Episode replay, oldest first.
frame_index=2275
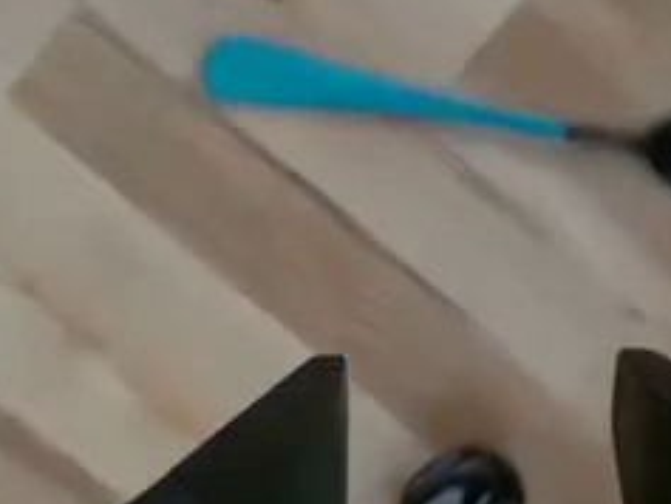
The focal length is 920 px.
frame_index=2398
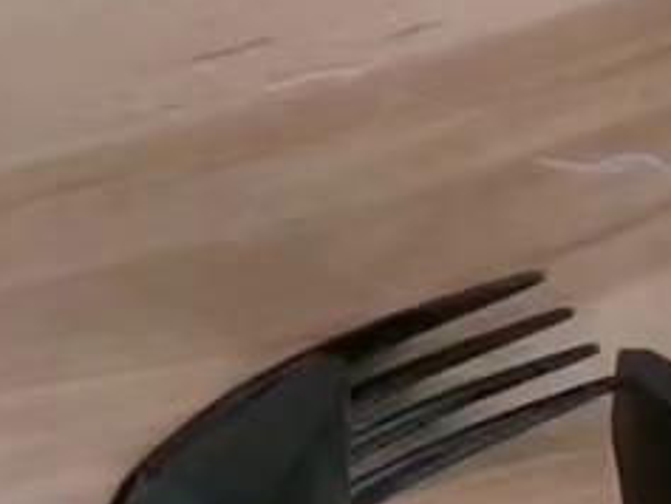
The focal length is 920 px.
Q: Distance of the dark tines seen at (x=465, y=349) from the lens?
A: ~11.7 cm
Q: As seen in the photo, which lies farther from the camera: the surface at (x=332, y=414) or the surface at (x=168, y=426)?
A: the surface at (x=168, y=426)
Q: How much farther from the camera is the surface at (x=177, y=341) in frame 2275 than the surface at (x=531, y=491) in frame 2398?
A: 18.7 cm
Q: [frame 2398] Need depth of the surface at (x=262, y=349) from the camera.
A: ~11.5 cm
